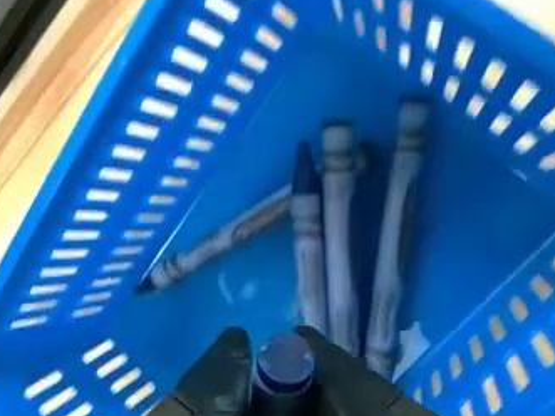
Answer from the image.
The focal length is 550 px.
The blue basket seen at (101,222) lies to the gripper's left.
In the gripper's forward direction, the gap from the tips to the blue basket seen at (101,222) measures 5 cm.
